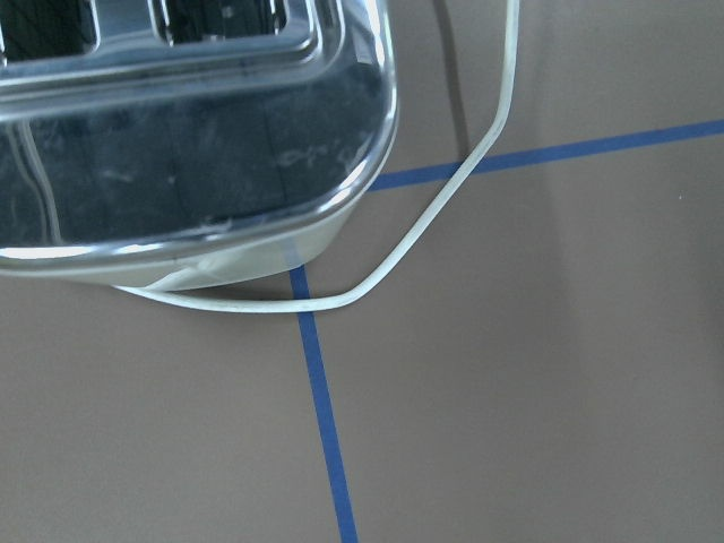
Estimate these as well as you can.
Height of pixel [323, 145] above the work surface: 0.183 metres
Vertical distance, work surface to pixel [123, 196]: 0.183 metres
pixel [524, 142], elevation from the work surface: 0.000 metres
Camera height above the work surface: 0.331 metres
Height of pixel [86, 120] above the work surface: 0.183 metres
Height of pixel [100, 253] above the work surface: 0.182 metres
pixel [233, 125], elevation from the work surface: 0.183 metres
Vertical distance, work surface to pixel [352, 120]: 0.183 metres
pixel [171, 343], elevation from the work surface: 0.000 metres
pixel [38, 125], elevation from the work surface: 0.183 metres
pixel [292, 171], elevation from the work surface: 0.183 metres
